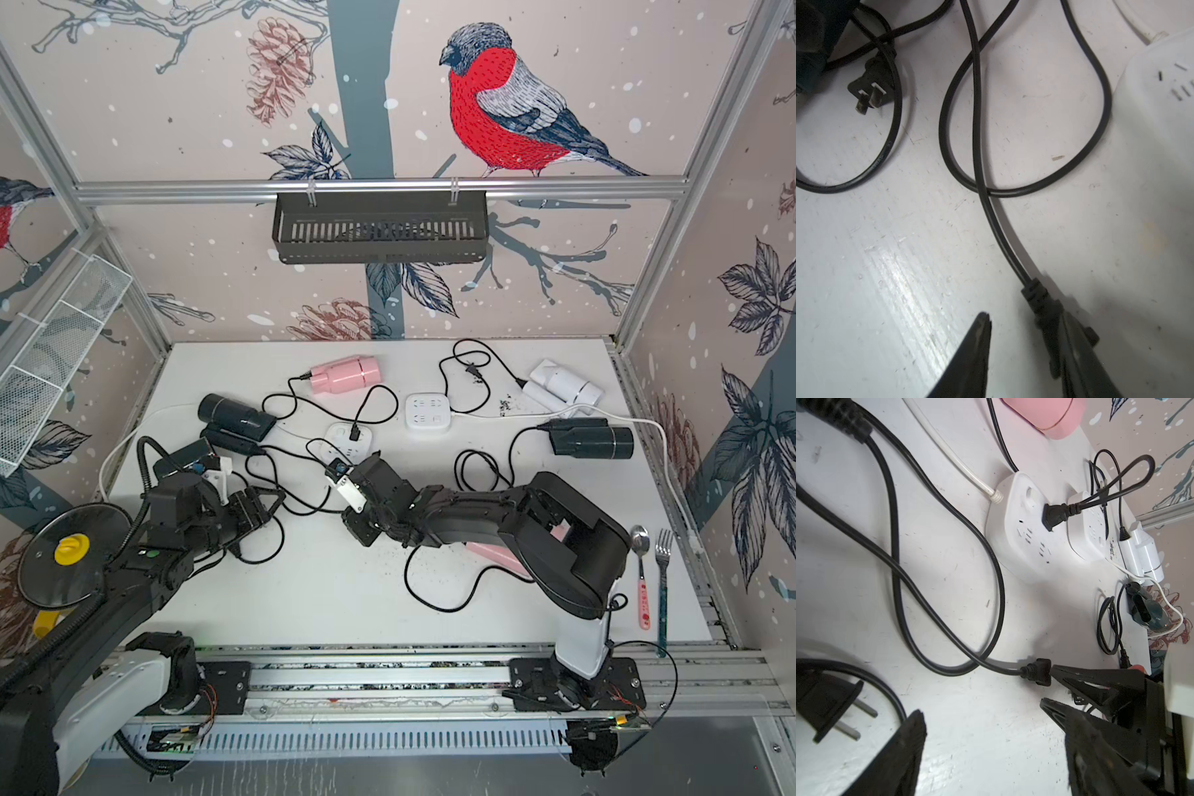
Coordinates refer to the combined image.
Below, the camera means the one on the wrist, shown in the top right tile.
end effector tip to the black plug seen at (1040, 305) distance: 1.8 centimeters
